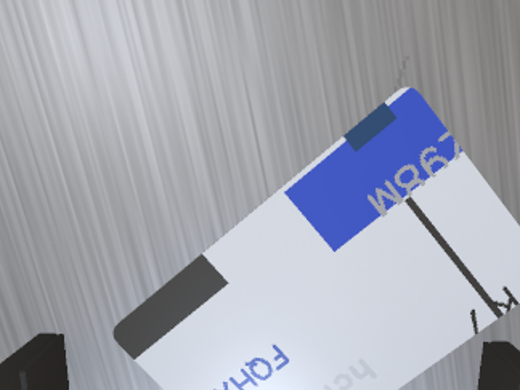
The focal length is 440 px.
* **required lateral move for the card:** right
